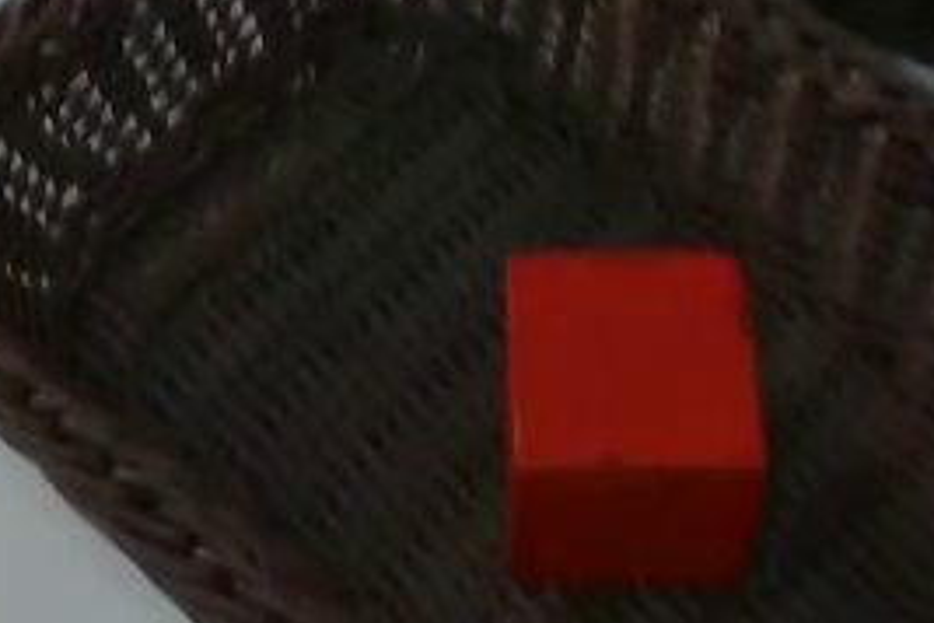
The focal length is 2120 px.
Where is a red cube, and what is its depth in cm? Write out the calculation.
Location: (634, 418)
Endpoints: (638, 253), (638, 586)
Span in the image = 586 - 253 = 333 px
True span ≈ 6.9 cm
Distance from the camera = focal length · true span / span in the image = 2120 · 6.9 / 333 = 43.9 cm
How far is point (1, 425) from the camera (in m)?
0.419
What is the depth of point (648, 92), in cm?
50.0
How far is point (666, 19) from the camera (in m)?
0.488
